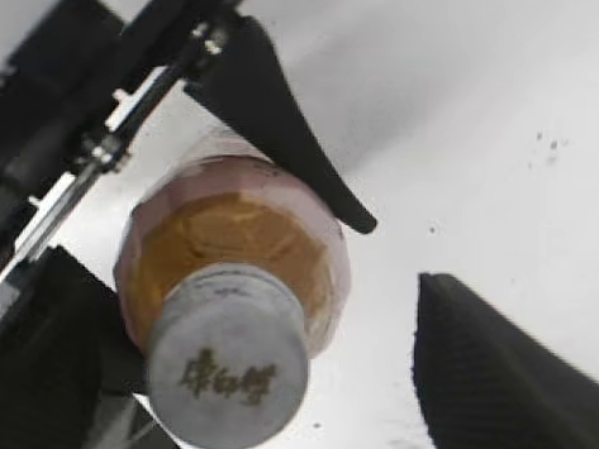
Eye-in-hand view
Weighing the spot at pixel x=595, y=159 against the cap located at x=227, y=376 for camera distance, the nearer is the cap located at x=227, y=376.
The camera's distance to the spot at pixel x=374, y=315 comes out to thirty-four centimetres.
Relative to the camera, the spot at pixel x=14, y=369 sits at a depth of eight centimetres.
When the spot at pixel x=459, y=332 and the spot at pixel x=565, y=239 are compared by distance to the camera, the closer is the spot at pixel x=459, y=332.
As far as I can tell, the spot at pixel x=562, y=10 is thirty-two centimetres from the camera.
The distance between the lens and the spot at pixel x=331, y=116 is thirty-two centimetres.
